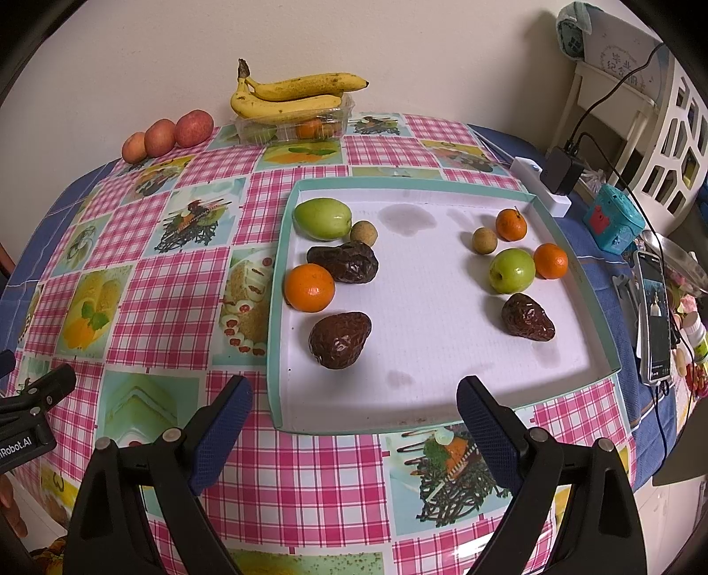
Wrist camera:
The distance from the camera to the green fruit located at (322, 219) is 21.8 centimetres.
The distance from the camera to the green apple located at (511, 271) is 19.5 centimetres.
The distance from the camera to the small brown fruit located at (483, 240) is 23.0 centimetres.
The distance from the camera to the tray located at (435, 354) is 19.1 centimetres.
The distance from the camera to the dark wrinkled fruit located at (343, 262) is 19.4 centimetres.
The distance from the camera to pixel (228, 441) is 7.6 centimetres.
